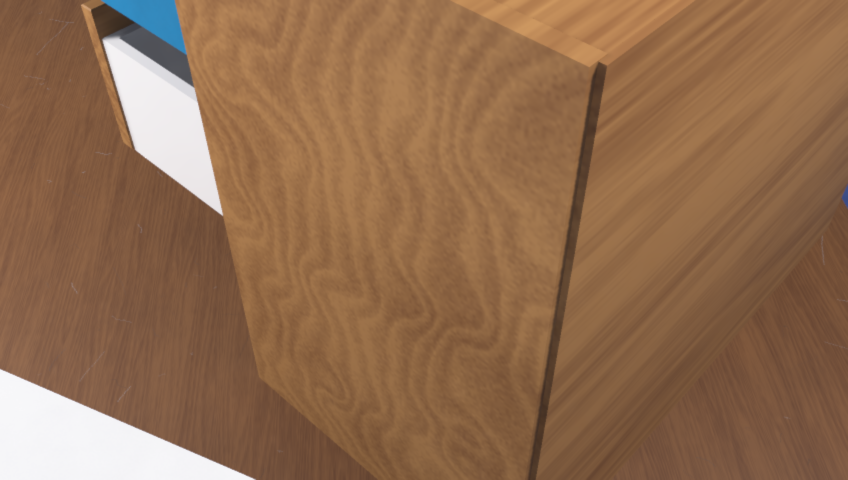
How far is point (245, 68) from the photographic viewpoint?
0.45 m

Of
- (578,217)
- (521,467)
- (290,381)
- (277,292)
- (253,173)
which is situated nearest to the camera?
(578,217)

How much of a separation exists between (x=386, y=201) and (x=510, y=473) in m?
0.17

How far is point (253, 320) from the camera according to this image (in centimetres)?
64.5

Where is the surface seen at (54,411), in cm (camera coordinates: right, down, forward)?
(-16.8, 7.8, 40.8)

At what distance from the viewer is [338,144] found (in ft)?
1.41

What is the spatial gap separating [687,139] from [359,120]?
0.478 ft

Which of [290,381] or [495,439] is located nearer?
[495,439]

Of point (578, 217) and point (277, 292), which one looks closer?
point (578, 217)

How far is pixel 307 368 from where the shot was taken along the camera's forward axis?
24.45 inches

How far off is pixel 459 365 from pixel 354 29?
18.5 cm

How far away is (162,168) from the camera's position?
0.66 meters

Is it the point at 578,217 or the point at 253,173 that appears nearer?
the point at 578,217

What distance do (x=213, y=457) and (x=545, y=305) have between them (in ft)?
1.20

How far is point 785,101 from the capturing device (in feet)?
1.60

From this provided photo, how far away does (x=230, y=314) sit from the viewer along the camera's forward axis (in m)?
0.75

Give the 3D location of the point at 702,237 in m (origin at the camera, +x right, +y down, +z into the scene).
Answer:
(0.154, -0.001, 0.497)

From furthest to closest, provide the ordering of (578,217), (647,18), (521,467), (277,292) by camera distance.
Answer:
(277,292) > (521,467) > (578,217) > (647,18)

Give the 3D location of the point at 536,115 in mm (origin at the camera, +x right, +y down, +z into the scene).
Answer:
(41, -45, 324)

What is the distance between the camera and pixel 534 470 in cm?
48.2

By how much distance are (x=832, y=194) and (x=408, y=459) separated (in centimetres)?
42.5

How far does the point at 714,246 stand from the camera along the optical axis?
1.734ft

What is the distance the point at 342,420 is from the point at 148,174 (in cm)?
37.4
